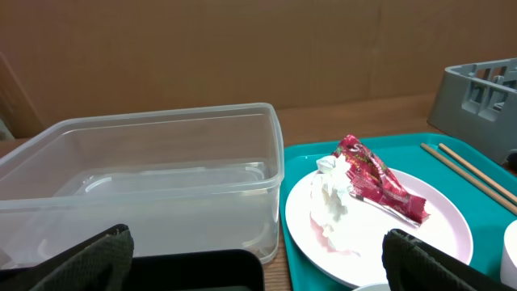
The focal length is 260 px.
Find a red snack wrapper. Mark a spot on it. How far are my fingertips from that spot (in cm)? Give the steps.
Where the fingertips would meet: at (256, 239), depth ≈ 9.5 cm
Red snack wrapper: at (377, 187), depth ≈ 32.2 cm
Ahead = object depth - fingertip depth = 32.2 - 9.5 = 22.7 cm
Right of the fingertips ≈ 14.7 cm
Down from the fingertips ≈ 1.6 cm
Straight-line distance = √(ahead² + right² + down²) = √(22.7² + 14.7² + 1.6²) = 27.1 cm
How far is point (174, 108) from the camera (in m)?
0.615
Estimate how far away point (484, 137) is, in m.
0.401
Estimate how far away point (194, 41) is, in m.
0.539
